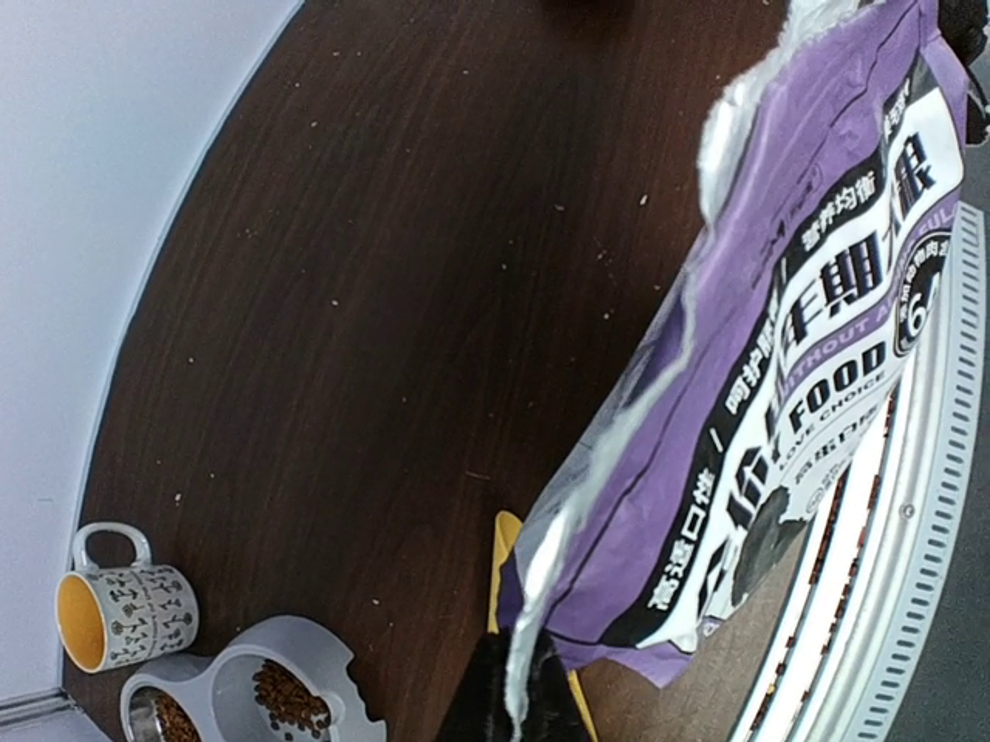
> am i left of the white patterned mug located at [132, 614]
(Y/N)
N
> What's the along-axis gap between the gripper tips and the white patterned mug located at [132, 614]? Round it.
roughly 15 centimeters
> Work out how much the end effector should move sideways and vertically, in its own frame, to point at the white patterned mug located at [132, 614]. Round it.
left: 31 centimeters, down: 22 centimeters
